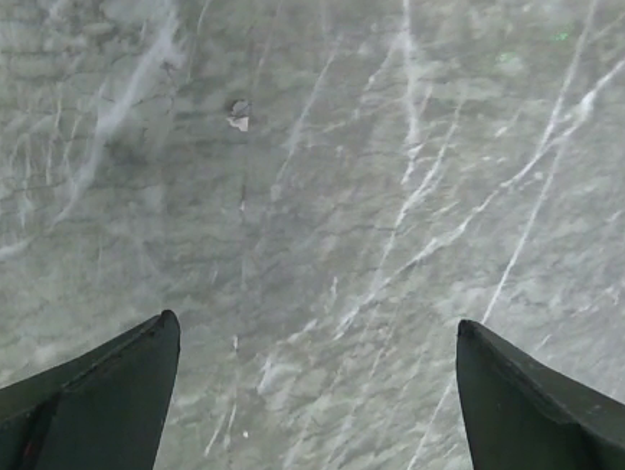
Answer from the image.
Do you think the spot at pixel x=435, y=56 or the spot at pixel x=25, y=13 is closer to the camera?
the spot at pixel x=25, y=13
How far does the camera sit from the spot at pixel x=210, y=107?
around 228 mm
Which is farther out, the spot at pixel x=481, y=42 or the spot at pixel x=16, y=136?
the spot at pixel x=481, y=42
